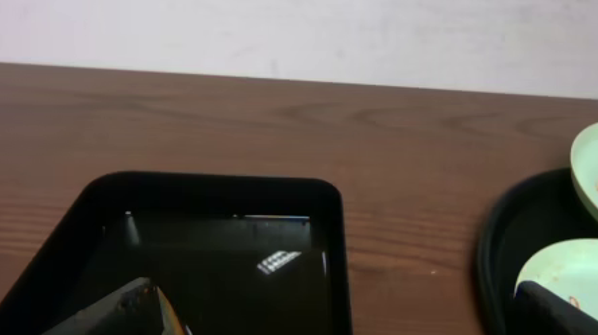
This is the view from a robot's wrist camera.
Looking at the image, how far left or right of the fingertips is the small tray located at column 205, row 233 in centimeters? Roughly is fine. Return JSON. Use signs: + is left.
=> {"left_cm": 10}
